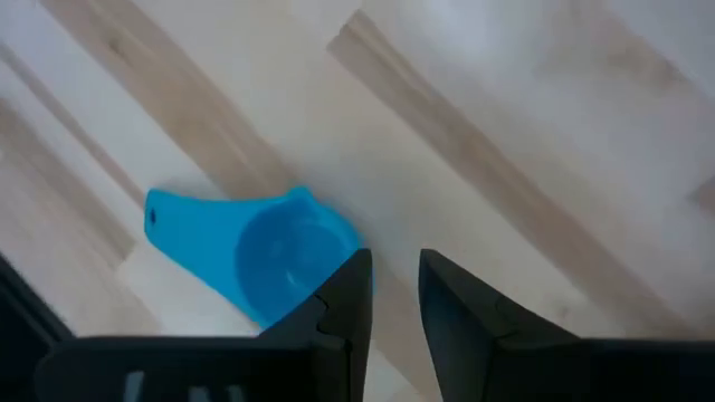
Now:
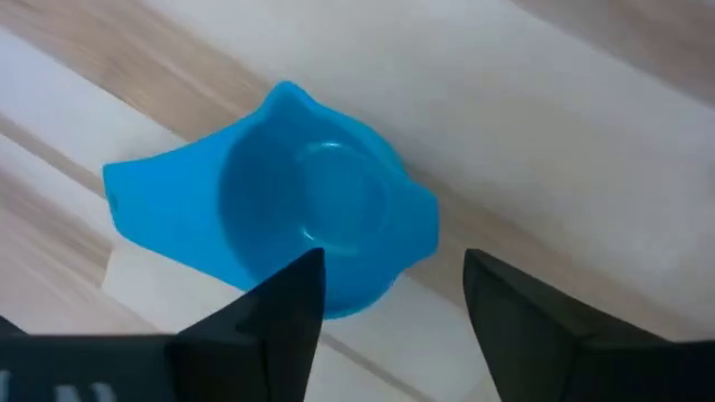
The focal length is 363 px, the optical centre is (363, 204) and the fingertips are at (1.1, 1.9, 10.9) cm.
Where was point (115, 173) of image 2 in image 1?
[161, 199]
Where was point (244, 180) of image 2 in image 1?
[258, 235]
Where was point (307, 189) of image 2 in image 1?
[298, 247]
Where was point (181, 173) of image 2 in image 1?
[218, 221]
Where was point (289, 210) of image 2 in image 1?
[282, 258]
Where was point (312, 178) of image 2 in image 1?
[303, 241]
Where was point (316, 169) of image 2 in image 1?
[308, 236]
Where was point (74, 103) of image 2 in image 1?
[143, 139]
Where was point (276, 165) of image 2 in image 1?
[281, 229]
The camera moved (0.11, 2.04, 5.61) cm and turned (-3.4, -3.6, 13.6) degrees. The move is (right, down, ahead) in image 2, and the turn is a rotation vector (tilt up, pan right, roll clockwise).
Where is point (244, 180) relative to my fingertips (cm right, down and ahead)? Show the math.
In image 1: (258, 235)
Lens distortion: small
Without the rotation = (258, 235) rotated by (3.4, 3.6, -13.6) degrees = (290, 234)
Parallax in y = 234 - 180 = 54 px
Pixels from centre = 234 - 204 = 30 px
Depth = (focal length × move down - pixels from centre × move ahead) / parallax = (363 × 2.04 - 30 × 5.61) / 54 = (740.52 - 168.3) / 54 = 572.22 / 54 = 10.6 cm
Right of the camera = (x - centre x) × depth / focal length = (244 - 363) × 10.6 / 363 = -3.5 cm
Down from the camera = (y - centre y) × depth / focal length = (180 - 204) × 10.6 / 363 = -0.7 cm
From the fingertips = (right, down, depth) - fingertips = (-3.5, -0.7, 10.6) - (1.1, 1.9, 10.9) = (-4.6, -2.6, -0.3) cm
Between the fingers? no
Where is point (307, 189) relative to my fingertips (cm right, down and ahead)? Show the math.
In image 1: (298, 247)
Lens distortion: small
Without the rotation = (298, 247) rotated by (3.4, 3.6, -13.6) degrees = (331, 236)
Parallax in y = 236 - 189 = 47 px
Pixels from centre = 236 - 204 = 32 px
Depth = (focal length × move down - pixels from centre × move ahead) / parallax = (363 × 2.04 - 32 × 5.61) / 47 = (740.52 - 179.52) / 47 = 561 / 47 = 11.9 cm
Right of the camera = (x - centre x) × depth / focal length = (307 - 363) × 11.9 / 363 = -1.8 cm
Down from the camera = (y - centre y) × depth / focal length = (189 - 204) × 11.9 / 363 = -0.5 cm
From the fingertips = (right, down, depth) - fingertips = (-1.8, -0.5, 11.9) - (1.1, 1.9, 10.9) = (-2.9, -2.4, 1.0) cm
Between the fingers? no
